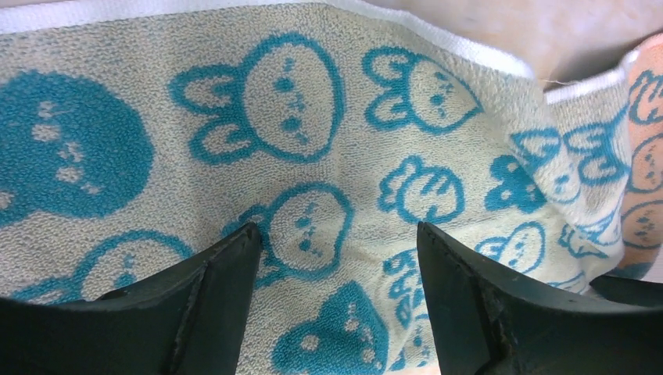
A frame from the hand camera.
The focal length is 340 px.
L/R offset to the towel near (313, 119)	10 mm to the left
gripper advance to level with the towel near (313, 119)	32 mm
